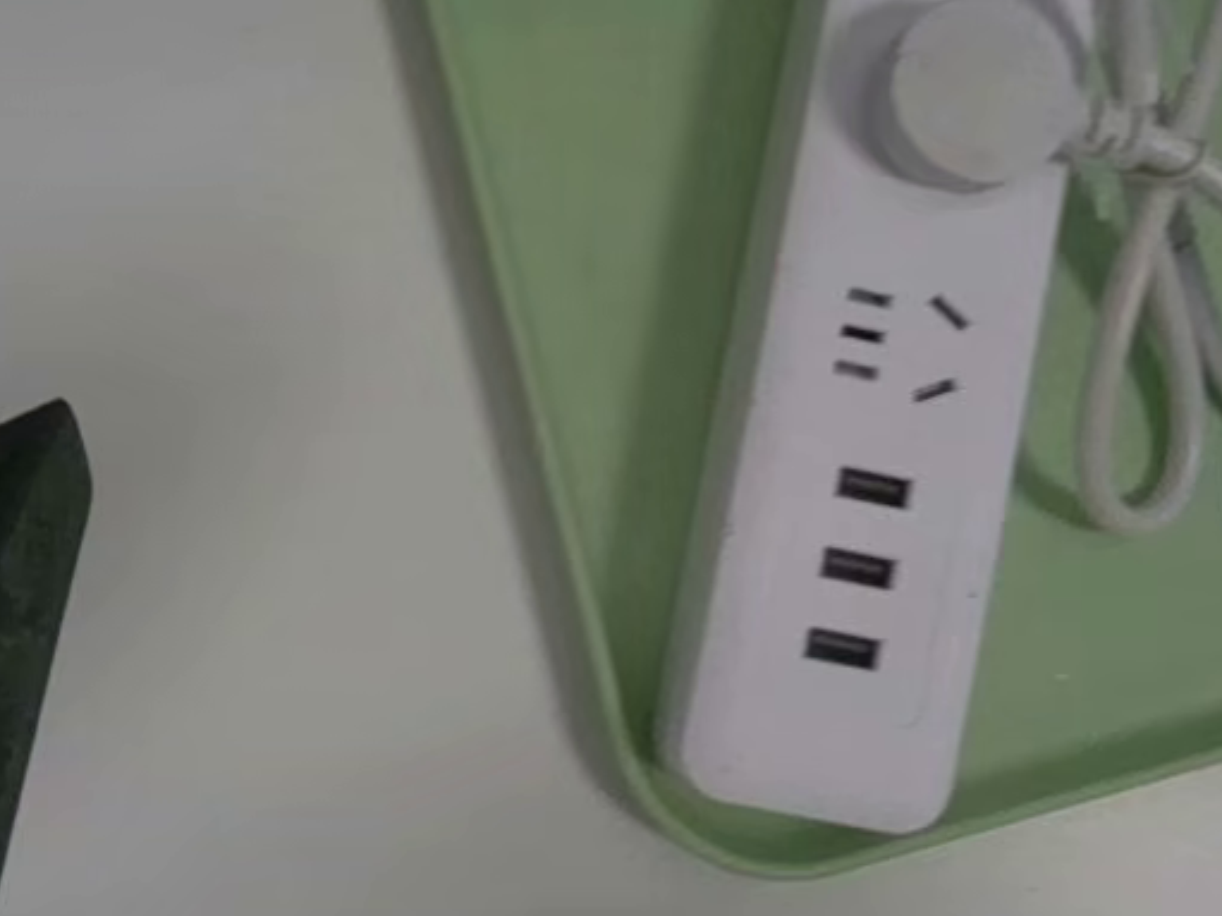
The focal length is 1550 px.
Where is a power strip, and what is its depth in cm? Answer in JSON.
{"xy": [890, 302], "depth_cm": 26.6}
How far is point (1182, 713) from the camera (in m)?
0.300
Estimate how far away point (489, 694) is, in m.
0.290
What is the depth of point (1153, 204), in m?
0.267
